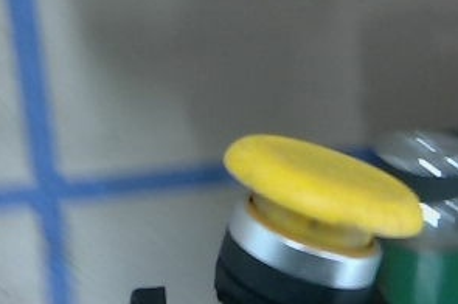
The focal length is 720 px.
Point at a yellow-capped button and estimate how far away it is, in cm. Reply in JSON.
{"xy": [326, 199], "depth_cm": 13.4}
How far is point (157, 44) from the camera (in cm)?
25.6
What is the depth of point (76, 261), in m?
0.272
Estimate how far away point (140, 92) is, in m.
0.259
